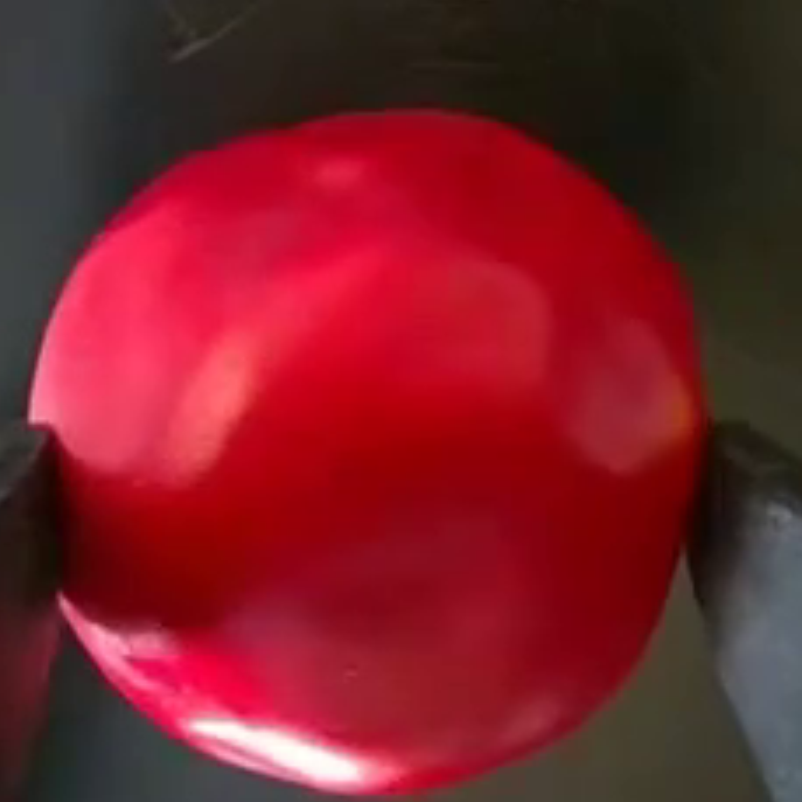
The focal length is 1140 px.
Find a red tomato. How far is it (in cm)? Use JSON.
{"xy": [358, 436], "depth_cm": 8.9}
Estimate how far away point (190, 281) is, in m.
0.094
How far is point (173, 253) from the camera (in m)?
0.097
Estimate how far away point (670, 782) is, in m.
0.159
